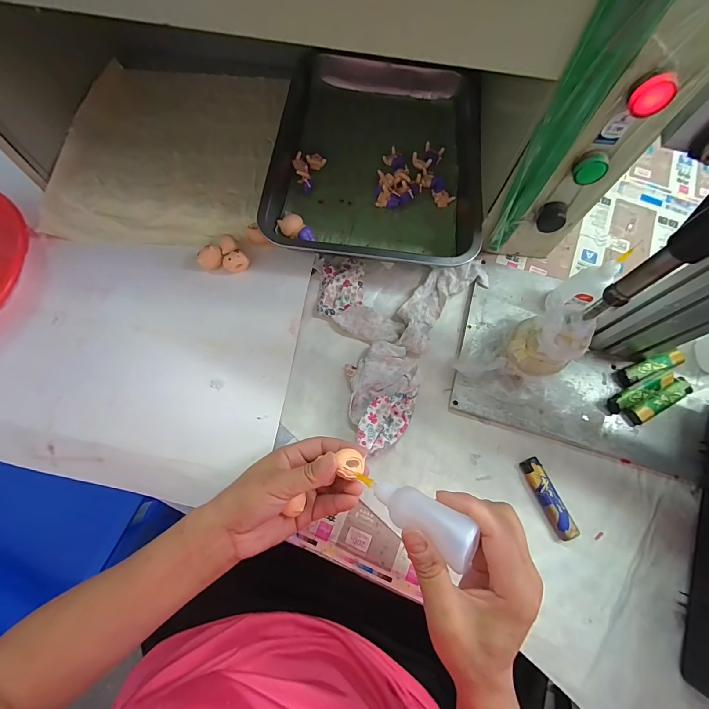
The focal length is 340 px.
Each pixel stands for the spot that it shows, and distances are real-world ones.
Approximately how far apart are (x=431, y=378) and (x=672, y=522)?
0.278 m

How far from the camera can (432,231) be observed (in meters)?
0.448

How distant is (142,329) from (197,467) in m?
0.174

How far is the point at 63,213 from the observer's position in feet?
1.420

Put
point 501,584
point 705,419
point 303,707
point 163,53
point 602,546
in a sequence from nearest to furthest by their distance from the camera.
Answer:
point 501,584 → point 303,707 → point 602,546 → point 705,419 → point 163,53

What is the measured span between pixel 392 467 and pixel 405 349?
0.130 metres

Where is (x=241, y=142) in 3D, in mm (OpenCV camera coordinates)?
(-161, -301, 488)

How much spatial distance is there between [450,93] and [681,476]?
581mm

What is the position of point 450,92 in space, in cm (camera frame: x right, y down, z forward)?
(14.4, -39.3, 51.5)

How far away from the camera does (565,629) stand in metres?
0.318

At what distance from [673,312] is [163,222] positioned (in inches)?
22.41

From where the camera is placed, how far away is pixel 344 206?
0.460m

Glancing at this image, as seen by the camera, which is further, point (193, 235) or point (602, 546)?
point (193, 235)

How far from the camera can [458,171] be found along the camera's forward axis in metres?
0.469

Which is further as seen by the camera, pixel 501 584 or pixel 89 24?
pixel 89 24

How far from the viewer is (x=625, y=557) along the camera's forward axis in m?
0.340

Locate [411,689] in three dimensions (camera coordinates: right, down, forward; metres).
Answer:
(0.059, 0.346, 0.355)

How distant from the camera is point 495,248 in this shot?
44.6 centimetres

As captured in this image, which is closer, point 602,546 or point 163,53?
point 602,546

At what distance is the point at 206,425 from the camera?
0.369 m

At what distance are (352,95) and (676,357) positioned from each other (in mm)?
566

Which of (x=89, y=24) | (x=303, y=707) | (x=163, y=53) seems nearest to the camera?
(x=303, y=707)

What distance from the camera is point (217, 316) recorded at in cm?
41.0
